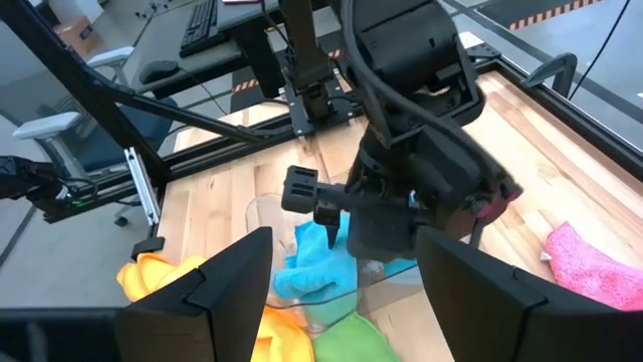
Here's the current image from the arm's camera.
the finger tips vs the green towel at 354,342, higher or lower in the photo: Higher
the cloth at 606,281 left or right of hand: Right
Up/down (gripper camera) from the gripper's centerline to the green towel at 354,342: Down
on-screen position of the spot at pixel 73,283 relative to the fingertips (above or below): Below
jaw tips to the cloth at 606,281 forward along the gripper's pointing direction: 190mm
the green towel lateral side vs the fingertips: Right
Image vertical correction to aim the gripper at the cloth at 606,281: Down
